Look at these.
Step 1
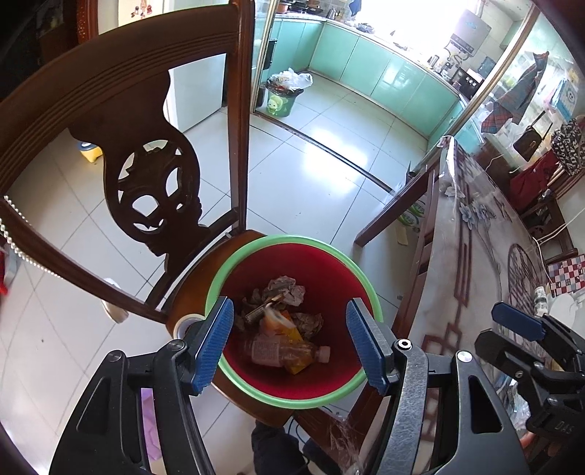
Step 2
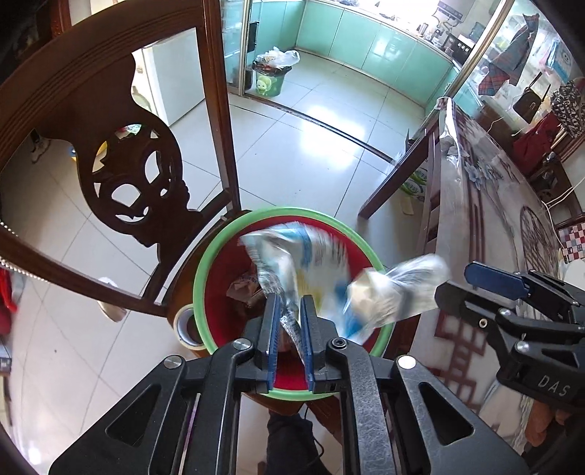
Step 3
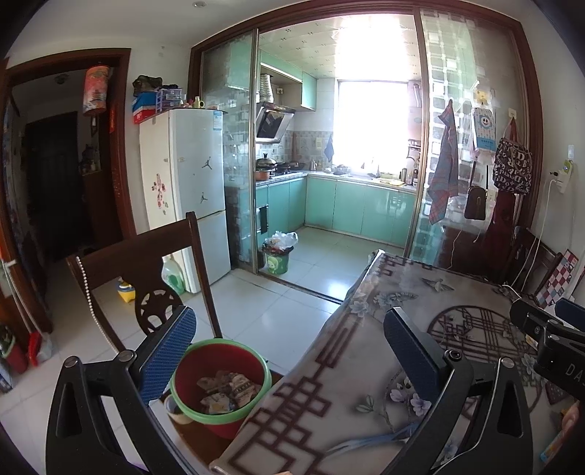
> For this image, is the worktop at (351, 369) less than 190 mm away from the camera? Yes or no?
no
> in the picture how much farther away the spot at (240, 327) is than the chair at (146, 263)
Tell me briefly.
About 899 mm further away.
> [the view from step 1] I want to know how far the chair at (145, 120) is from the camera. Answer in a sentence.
That's 203 mm.
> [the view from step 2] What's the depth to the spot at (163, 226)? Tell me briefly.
349 mm or so.
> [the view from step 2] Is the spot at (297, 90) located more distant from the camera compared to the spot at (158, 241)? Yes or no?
yes
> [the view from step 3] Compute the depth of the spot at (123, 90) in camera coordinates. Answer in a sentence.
Its depth is about 1101 mm.
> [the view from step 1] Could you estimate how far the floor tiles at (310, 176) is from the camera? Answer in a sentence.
It's about 1299 mm away.
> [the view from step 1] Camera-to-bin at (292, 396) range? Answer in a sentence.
It's roughly 234 mm from the lens.
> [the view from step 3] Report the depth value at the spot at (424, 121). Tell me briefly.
954 mm.
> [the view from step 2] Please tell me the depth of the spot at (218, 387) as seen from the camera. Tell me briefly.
About 55 mm.
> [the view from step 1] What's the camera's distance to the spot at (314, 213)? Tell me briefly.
Somewhere near 1180 mm.
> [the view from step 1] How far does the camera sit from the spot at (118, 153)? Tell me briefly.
195 mm from the camera.
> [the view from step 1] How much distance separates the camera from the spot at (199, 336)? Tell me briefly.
Somewhere near 79 mm.
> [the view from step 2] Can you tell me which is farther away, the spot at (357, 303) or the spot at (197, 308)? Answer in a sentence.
The spot at (197, 308) is deeper.
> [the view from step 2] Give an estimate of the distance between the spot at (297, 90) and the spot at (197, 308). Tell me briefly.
About 1824 mm.
